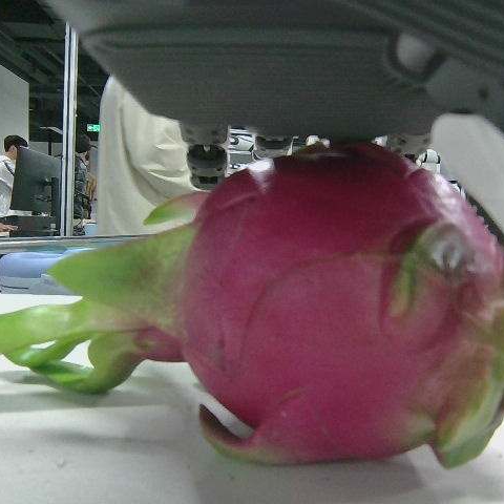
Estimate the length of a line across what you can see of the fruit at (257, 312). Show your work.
Actual span ≈ 9.1 cm
Endpoints: (254, 461), (261, 160)
Span in the image = √((261 - 254)² + (461 - 160)²) = 301 px
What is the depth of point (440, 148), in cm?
8.6
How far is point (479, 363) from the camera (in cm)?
11.5
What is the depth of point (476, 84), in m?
0.07
